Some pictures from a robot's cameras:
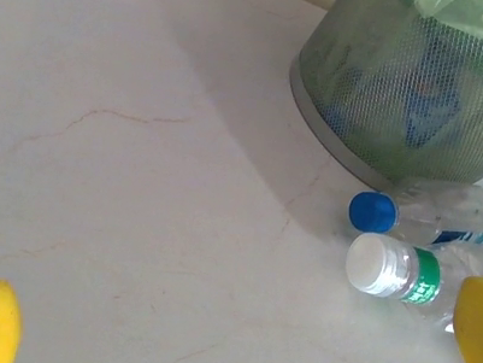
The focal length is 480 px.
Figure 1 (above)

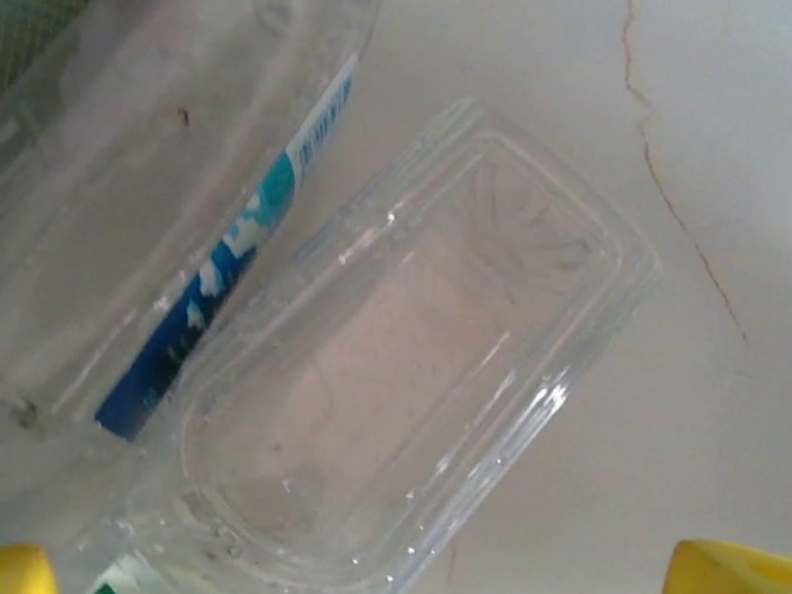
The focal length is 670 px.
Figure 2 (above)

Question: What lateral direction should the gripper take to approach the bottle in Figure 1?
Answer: Right.

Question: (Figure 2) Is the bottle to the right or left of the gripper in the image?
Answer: Left.

